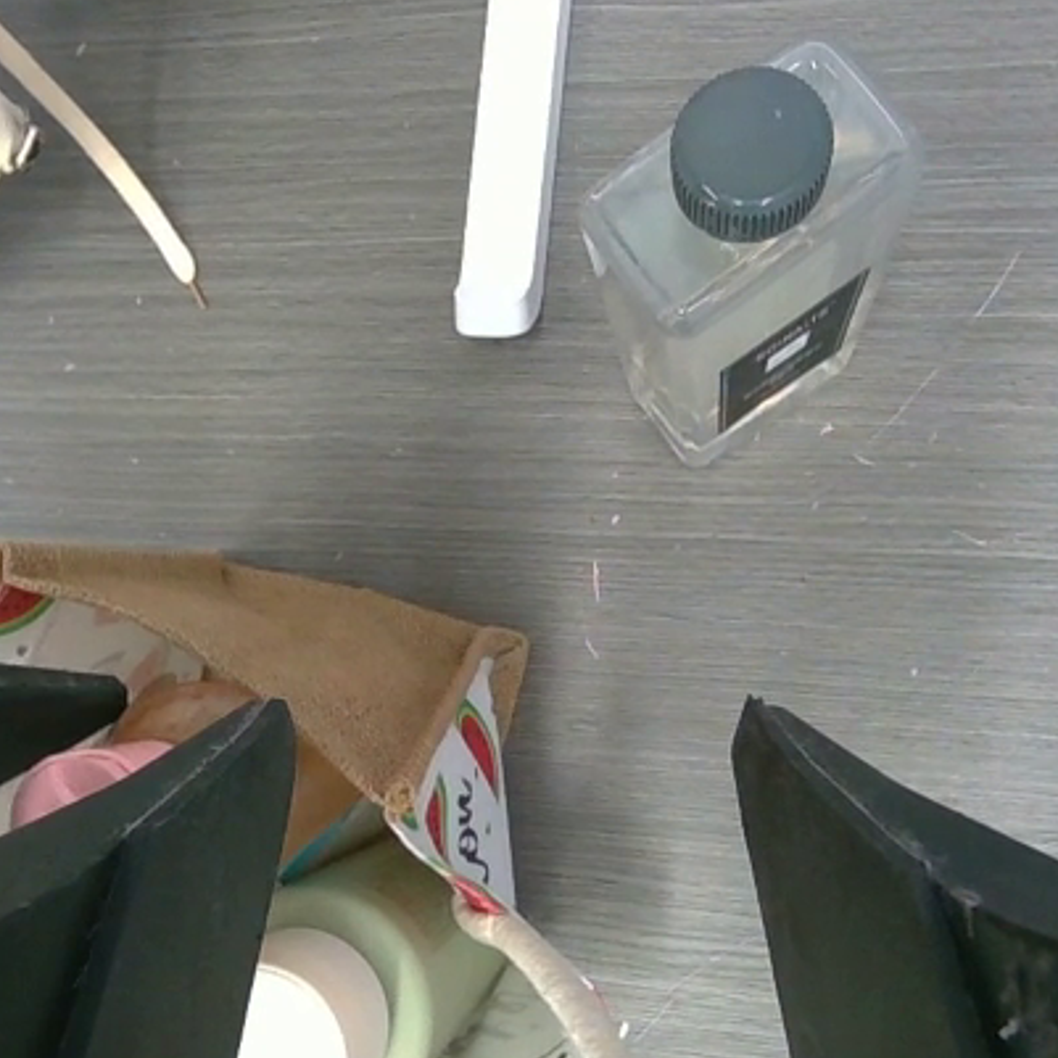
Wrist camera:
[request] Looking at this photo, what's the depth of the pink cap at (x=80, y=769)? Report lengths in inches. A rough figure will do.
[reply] 9 inches
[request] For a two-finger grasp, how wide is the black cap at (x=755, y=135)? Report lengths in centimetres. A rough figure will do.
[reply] 3 centimetres
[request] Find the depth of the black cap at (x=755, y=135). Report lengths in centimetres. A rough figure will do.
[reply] 22 centimetres
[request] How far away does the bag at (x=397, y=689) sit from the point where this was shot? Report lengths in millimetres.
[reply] 315 millimetres
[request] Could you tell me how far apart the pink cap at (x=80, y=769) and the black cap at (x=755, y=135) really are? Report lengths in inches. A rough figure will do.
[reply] 8 inches
